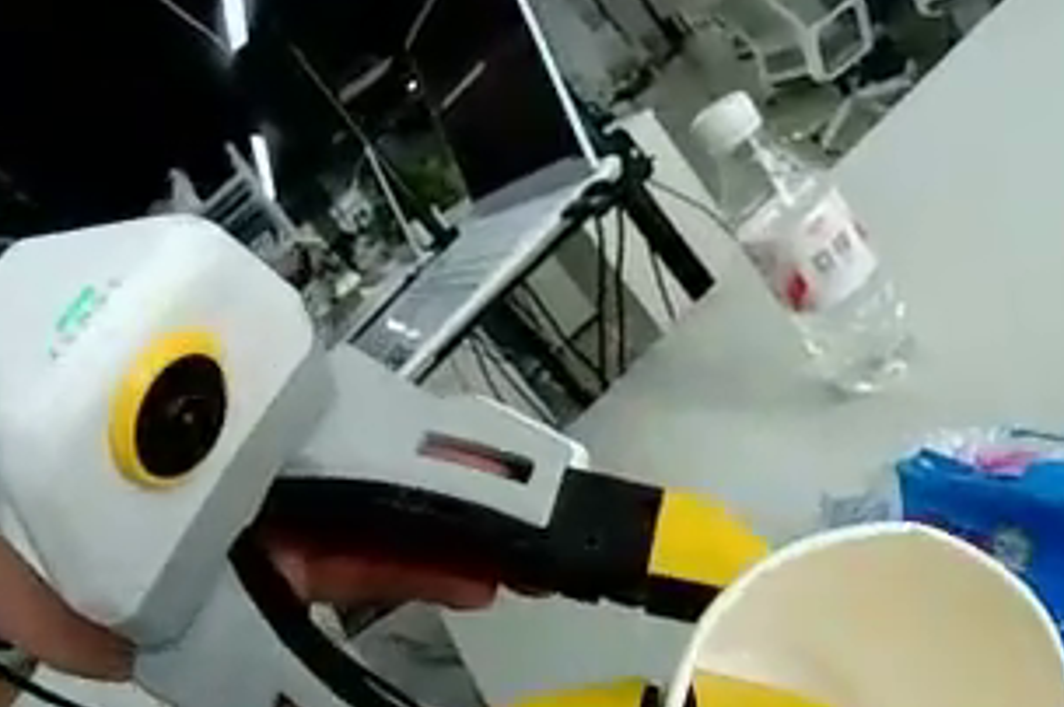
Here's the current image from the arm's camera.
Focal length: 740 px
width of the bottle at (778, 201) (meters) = 0.054
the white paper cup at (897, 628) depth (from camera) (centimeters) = 12.1
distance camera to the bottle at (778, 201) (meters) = 0.355
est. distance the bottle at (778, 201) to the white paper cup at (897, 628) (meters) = 0.264
